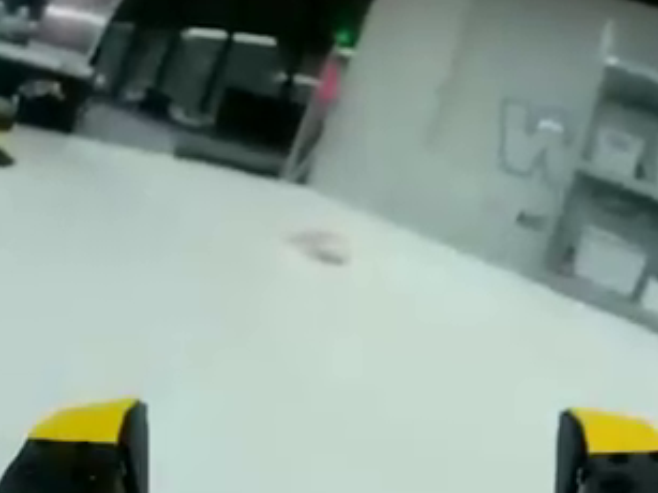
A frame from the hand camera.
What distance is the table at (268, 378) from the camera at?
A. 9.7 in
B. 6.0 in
A.
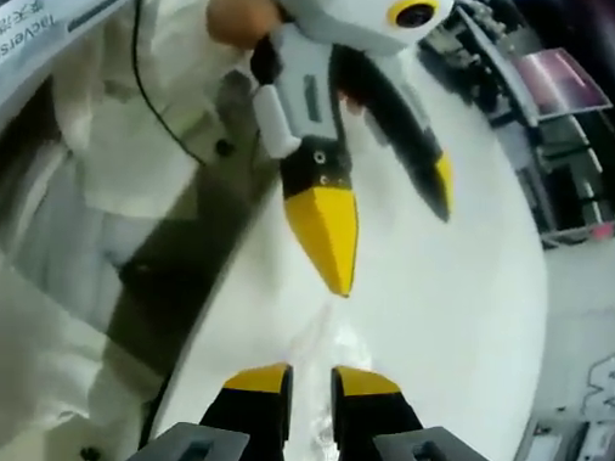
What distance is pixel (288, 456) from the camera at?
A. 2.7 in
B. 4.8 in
B.
